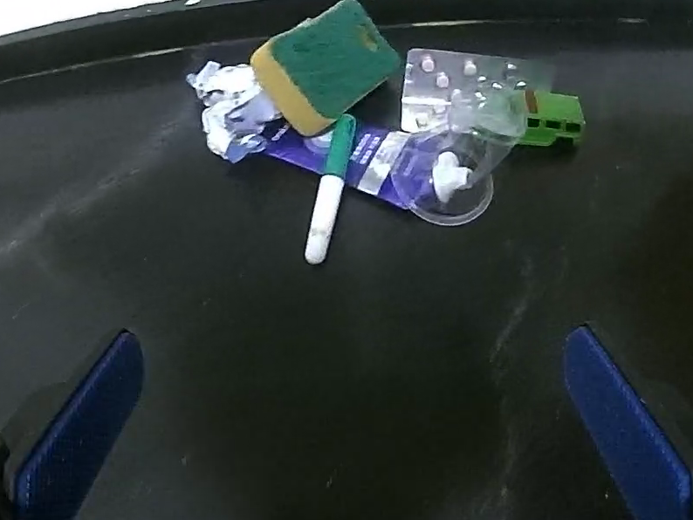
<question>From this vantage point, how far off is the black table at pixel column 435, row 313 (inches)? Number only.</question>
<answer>11.1</answer>
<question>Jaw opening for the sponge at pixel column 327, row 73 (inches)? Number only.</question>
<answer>2.5</answer>
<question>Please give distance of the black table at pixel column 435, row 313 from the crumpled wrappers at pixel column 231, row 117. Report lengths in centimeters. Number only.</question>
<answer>16.4</answer>
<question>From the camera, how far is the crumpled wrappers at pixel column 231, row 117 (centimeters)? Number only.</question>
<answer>31.5</answer>
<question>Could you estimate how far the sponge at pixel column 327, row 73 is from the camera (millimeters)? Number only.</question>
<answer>333</answer>
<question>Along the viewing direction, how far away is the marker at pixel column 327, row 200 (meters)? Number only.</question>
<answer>0.313</answer>
